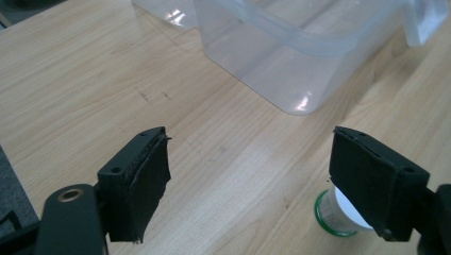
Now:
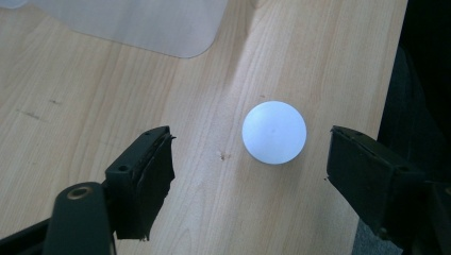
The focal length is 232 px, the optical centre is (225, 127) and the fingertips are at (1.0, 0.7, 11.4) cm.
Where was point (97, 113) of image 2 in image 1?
[194, 118]
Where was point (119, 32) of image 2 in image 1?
[242, 71]
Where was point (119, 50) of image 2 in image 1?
[235, 84]
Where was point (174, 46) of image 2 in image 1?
[281, 99]
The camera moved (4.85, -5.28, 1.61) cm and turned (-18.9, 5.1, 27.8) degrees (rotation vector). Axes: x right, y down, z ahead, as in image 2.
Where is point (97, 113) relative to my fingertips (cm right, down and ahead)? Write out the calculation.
Same point in image 1: (194, 118)
Lens distortion: small
Without the rotation = (194, 118) rotated by (18.9, -5.1, -27.8) degrees = (151, 62)
Parallax in x = 151 - 97 = 54 px
Pixels from centre = 151 - 225 = -74 px
Depth = (focal length * move right - pixels from centre * move ahead) / parallax = (232 * 4.85 - (-74) * 1.61) / 54 = (1125.2 - (-119.14)) / 54 = 1244.34 / 54 = 23.0 cm
Right of the camera ~ -12.8 cm
Down from the camera ~ -1.5 cm
From the fingertips = (right, down, depth) - fingertips = (-12.8, -1.5, 23.0) - (1.0, 0.7, 11.4) = (-13.8, -2.2, 11.6) cm
Would closing now pinch that exact spot? no
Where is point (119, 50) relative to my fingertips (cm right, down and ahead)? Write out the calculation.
Same point in image 1: (235, 84)
Lens distortion: small
Without the rotation = (235, 84) rotated by (18.9, -5.1, -27.8) degrees = (171, 5)
Parallax in x = 171 - 119 = 52 px
Pixels from centre = 171 - 225 = -54 px
Depth = (focal length * move right - pixels from centre * move ahead) / parallax = (232 * 4.85 - (-54) * 1.61) / 52 = (1125.2 - (-86.94)) / 52 = 1212.14 / 52 = 23.3 cm
Right of the camera = (x - centre x) * depth / focal length = (119 - 225) * 23.3 / 232 = -10.6 cm
Down from the camera = (y - centre y) * depth / focal length = (50 - 127) * 23.3 / 232 = -7.7 cm
From the fingertips = (right, down, depth) - fingertips = (-10.6, -7.7, 23.3) - (1.0, 0.7, 11.4) = (-11.6, -8.4, 11.9) cm
Would closing now pinch that exact spot? no
